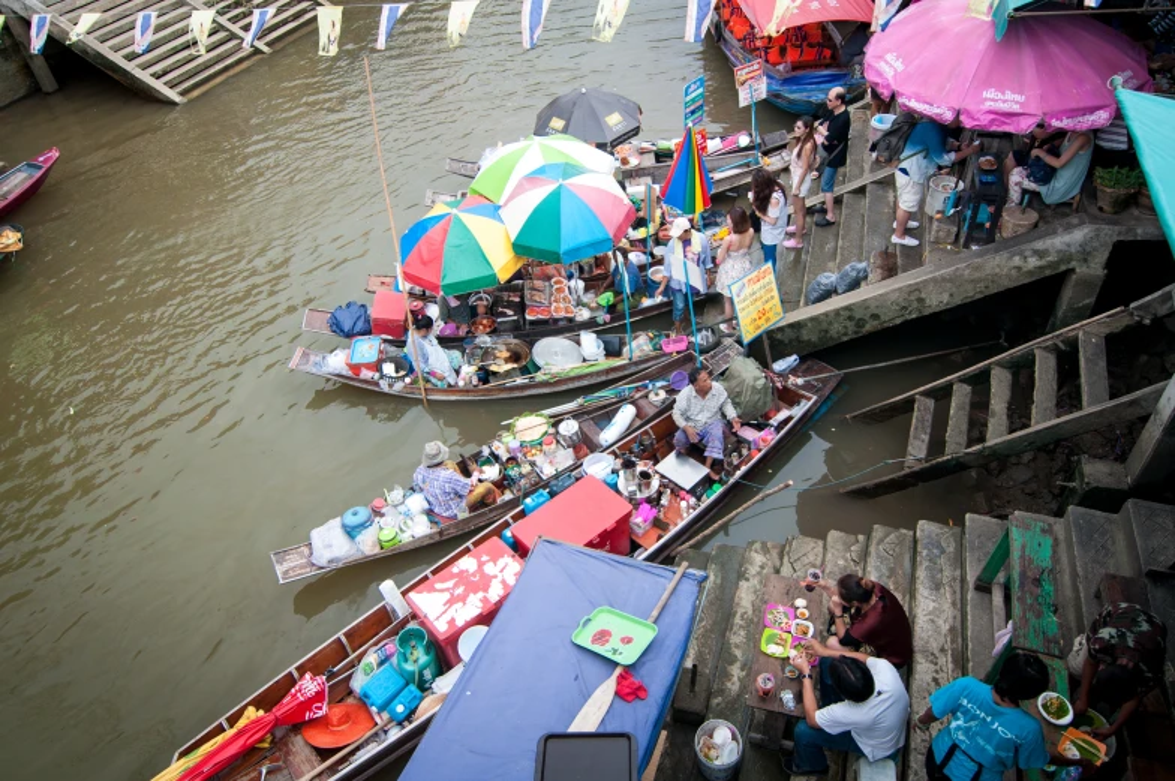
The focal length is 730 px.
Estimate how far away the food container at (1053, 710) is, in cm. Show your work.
Opposite edges: (1037, 708), (1073, 708)
Physical size ~ 22.1 cm
Apparent size = 1073 - 1037 = 36 px
Distance from the camera = focal length * physical size / apparent size = 730 * 22.1 / 36 = 448.1 cm
